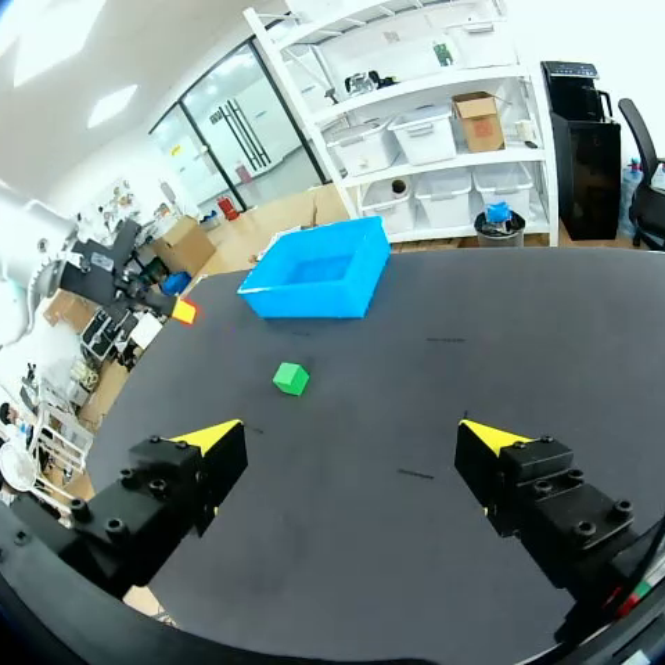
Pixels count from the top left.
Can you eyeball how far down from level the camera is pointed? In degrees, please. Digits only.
41
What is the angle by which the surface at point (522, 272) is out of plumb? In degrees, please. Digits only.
90
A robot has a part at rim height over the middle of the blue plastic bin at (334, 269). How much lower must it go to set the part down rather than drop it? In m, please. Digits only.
0.069
